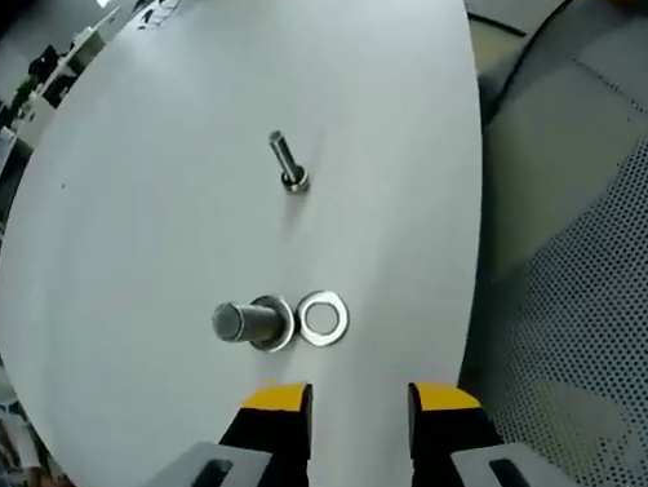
Do you know how wide the washer located at (x=328, y=297) is in mm? Number only. 34
How far off is the washer located at (x=328, y=297) from whoever took this picture in mm? Number only. 187
